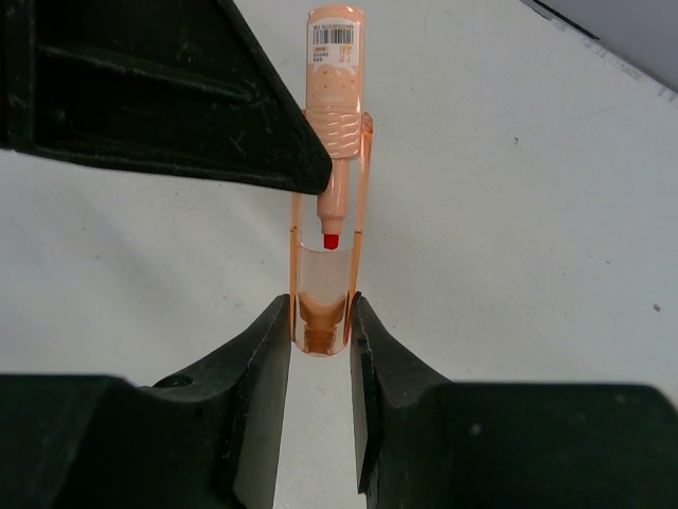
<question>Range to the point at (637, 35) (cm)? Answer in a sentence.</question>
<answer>Relative to the camera, the point at (637, 35) sits at a depth of 48 centimetres.</answer>
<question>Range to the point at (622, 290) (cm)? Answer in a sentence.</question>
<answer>Relative to the camera, the point at (622, 290) sits at a depth of 37 centimetres.</answer>
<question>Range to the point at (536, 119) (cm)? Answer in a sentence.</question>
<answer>Relative to the camera, the point at (536, 119) sits at a depth of 44 centimetres.</answer>
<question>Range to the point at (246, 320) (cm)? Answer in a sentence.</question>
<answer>Relative to the camera, the point at (246, 320) sits at a depth of 36 centimetres.</answer>
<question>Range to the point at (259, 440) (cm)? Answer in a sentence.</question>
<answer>Relative to the camera, the point at (259, 440) sits at a depth of 8 centimetres.</answer>
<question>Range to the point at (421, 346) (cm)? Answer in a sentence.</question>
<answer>Relative to the camera, the point at (421, 346) sits at a depth of 36 centimetres.</answer>
